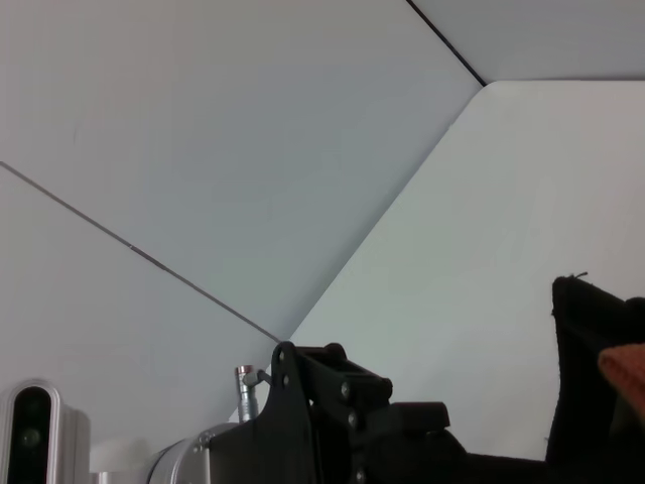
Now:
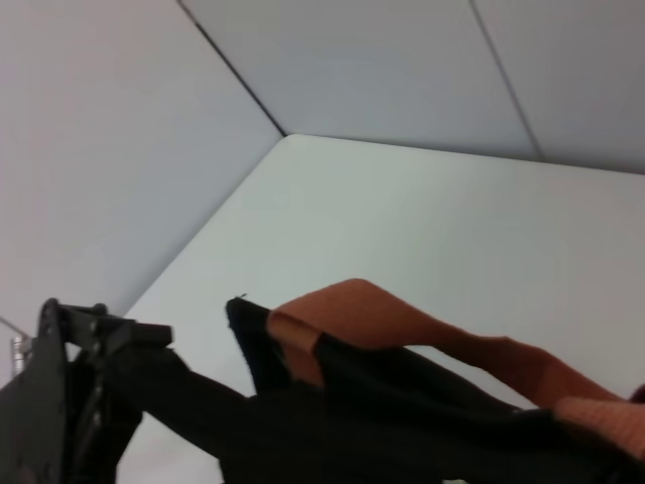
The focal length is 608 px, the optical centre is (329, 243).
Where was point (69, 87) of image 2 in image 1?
[265, 63]
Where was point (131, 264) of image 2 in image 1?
[334, 241]
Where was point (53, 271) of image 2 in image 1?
[263, 252]
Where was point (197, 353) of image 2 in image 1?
[410, 338]
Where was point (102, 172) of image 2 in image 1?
[302, 149]
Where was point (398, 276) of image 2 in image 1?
out of view
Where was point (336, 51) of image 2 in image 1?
out of view
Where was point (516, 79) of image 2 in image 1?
out of view
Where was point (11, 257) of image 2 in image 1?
[224, 241]
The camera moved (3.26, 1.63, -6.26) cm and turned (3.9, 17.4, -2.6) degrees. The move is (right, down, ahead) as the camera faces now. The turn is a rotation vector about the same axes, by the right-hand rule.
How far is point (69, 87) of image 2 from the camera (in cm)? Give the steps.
In image 1: (265, 63)
Lens distortion: small
With the camera's turn undone = (265, 63) rotated by (-3.9, -17.4, 2.6) degrees = (77, 88)
Parallax in x = 77 - 69 = 8 px, too small to triangulate
Depth by eye: about 66.4 cm
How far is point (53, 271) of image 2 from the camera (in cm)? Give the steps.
In image 1: (263, 252)
Lens distortion: small
With the camera's turn undone = (263, 252) rotated by (-3.9, -17.4, 2.6) degrees = (61, 289)
Parallax in y = 289 - 271 = 18 px
Pixels from centre = 289 - 243 = 46 px
Depth = (focal length * move down - pixels from centre * move ahead) / parallax = (608 * 1.63 - 46 * (-6.26)) / 18 = (991.04 - (-287.96)) / 18 = 1279 / 18 = 71.1 cm
